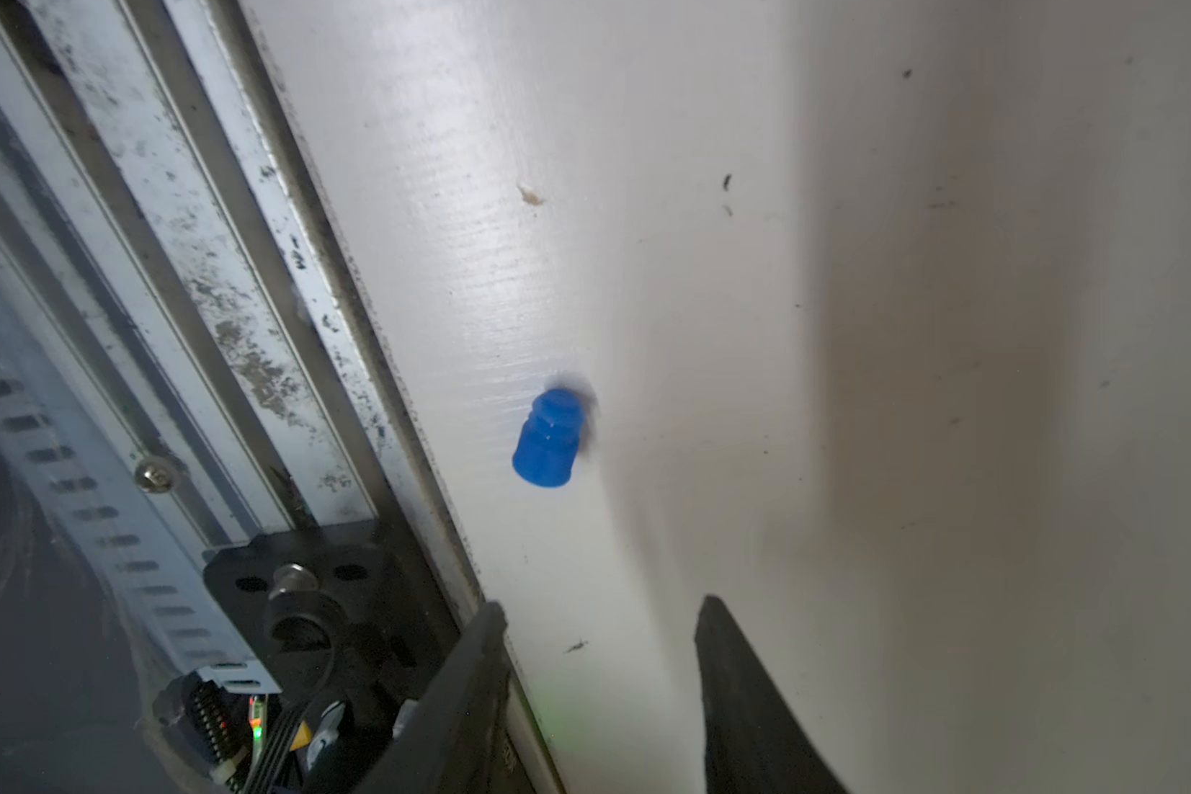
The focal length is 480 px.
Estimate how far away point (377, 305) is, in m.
0.124
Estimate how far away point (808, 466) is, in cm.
13.7
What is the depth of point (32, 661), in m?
0.191
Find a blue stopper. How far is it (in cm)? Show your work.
Position in the image: (547, 447)
Edge pixels: (522, 428), (578, 445)
Span in the image = √((578 - 522)² + (445 - 428)²) = 59 px
Physical span ≈ 1.5 cm
Depth = focal length · physical span / span in the image = 480 · 1.5 / 59 = 12.2 cm
